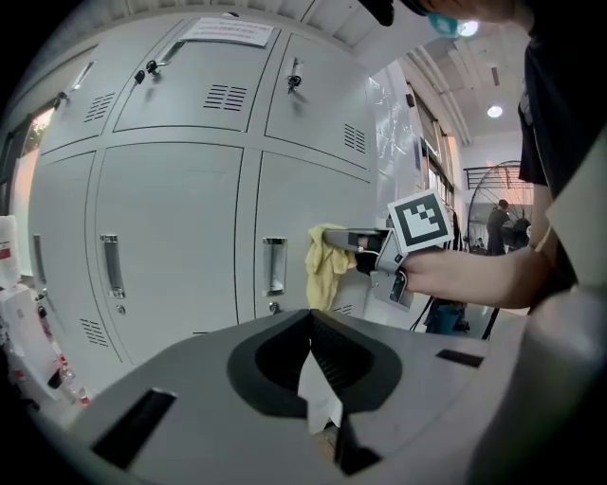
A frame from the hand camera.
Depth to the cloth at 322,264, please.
10.3 inches.
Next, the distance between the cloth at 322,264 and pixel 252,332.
8.0 inches.
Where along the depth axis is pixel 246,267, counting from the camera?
8.8 inches.
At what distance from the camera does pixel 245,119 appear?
7.5 inches.
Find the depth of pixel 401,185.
21.0 inches.
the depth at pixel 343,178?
11.5 inches.
